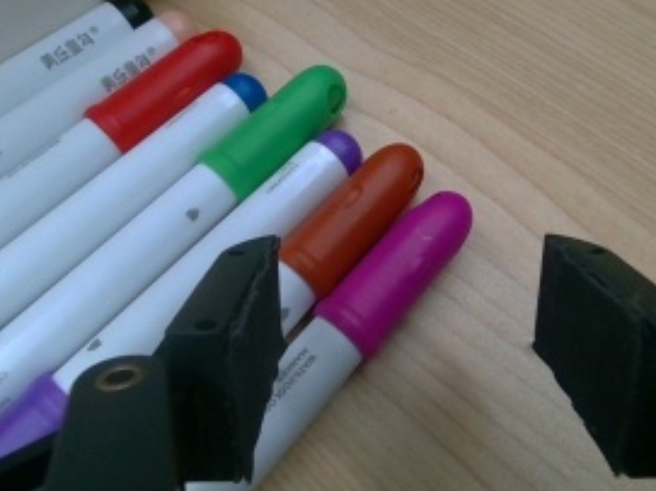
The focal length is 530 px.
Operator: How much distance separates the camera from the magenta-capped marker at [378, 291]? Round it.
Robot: roughly 12 cm
